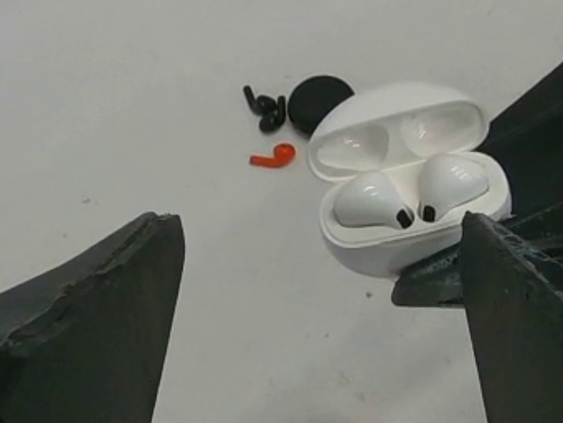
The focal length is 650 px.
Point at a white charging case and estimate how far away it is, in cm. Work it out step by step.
Location: (390, 126)
Edges: (374, 89), (430, 253)
Apparent size = sqrt((430 - 374)^2 + (253 - 89)^2) = 173 px
Real size ≈ 4.4 cm
Depth = focal length * real size / apparent size = 650 * 4.4 / 173 = 16.5 cm
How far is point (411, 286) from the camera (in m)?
0.171
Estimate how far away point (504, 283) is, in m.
0.111
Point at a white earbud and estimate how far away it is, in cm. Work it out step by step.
Location: (453, 182)
Edges: (420, 195), (478, 164)
Apparent size = sqrt((478 - 420)^2 + (195 - 164)^2) = 66 px
Real size ≈ 1.7 cm
Depth = focal length * real size / apparent size = 650 * 1.7 / 66 = 16.7 cm
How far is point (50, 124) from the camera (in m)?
0.492
